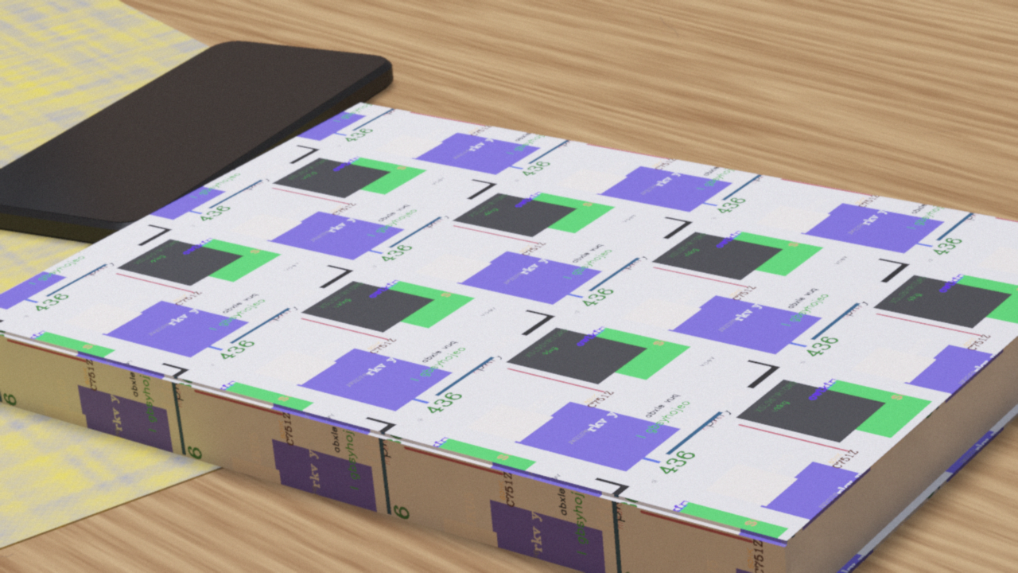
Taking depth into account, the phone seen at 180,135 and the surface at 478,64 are 11.6 centimetres apart.
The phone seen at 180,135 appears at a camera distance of 83.2 centimetres.
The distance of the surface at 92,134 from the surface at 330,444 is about 25.5 centimetres.
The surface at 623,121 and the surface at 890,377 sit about 24.3 centimetres from each other.
